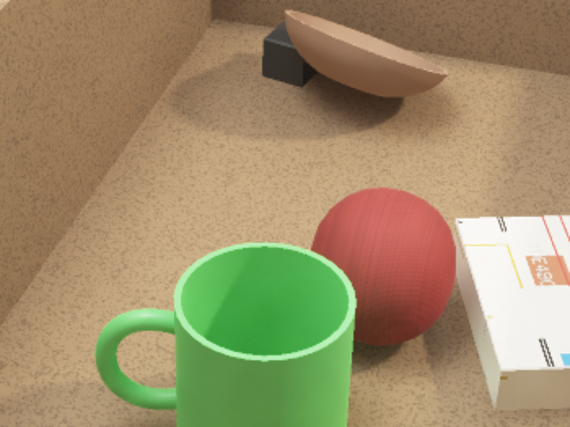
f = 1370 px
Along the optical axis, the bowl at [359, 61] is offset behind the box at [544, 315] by 13.2 cm.
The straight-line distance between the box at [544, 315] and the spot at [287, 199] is 18.5 cm.
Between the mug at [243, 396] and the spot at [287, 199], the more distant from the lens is the spot at [287, 199].
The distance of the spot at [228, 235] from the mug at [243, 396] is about 20.1 cm.
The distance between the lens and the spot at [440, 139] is 86.0 cm.
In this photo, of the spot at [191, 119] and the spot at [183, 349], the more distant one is the spot at [191, 119].
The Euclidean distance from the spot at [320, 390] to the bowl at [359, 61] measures 28.0 cm.
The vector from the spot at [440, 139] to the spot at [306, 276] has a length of 25.2 cm.
